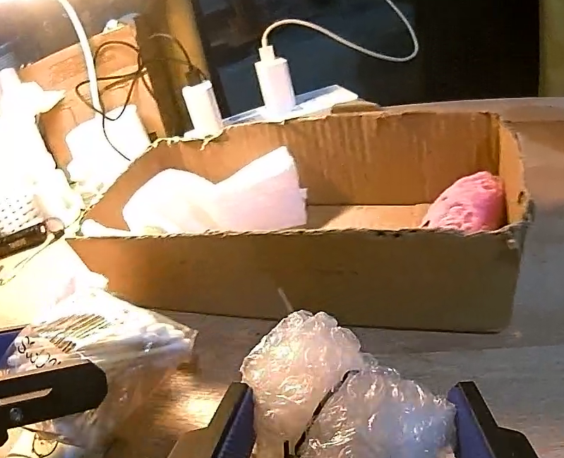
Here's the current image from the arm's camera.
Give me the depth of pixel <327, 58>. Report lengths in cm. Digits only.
77.3

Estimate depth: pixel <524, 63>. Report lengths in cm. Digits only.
78.9

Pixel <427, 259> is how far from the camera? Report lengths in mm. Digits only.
168

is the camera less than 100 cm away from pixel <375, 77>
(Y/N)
Y.

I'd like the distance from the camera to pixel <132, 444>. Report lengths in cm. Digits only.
19.4

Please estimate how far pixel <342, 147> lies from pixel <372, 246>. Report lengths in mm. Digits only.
134

